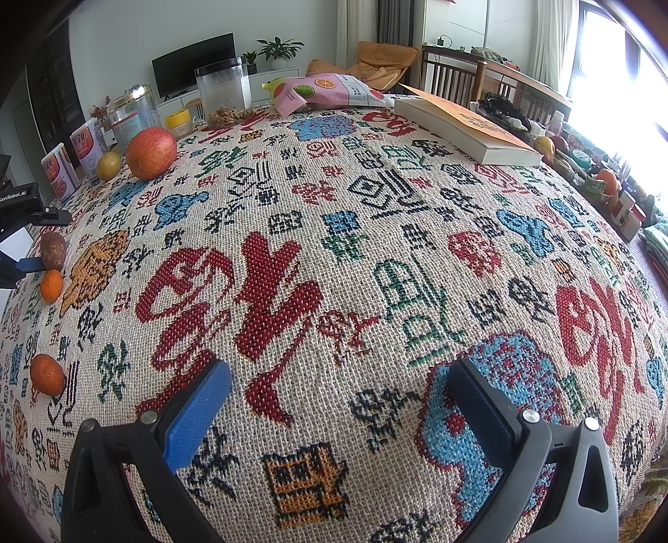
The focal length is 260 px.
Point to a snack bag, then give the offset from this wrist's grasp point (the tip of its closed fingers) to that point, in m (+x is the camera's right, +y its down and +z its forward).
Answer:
(326, 92), offset (-0.019, -0.337, 0.184)

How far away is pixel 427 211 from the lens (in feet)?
0.587

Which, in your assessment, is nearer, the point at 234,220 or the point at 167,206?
the point at 234,220

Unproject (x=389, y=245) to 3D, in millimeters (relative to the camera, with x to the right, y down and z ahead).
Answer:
(32, -26, 157)

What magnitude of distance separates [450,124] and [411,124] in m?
0.069

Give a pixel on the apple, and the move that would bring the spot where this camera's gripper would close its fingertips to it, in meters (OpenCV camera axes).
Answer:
(151, 152), offset (-0.216, -0.192, 0.078)

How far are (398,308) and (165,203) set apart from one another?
23.1cm

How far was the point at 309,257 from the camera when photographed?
15.2 centimetres

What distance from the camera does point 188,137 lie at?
1.071 ft

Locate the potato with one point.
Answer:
(54,249)

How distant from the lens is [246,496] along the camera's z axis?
7.7cm

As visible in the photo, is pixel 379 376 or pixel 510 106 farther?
pixel 510 106

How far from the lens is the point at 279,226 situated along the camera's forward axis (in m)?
0.172

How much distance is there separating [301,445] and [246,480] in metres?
0.031

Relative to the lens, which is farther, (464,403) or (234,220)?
(234,220)

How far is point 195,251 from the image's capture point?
0.526 feet

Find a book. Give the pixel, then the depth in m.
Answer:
[467,125], 0.233 m

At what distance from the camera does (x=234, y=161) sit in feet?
0.789

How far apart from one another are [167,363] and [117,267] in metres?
0.114

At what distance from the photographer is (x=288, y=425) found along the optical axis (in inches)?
3.86

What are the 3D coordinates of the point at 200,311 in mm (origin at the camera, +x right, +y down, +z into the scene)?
(-78, 14, 131)
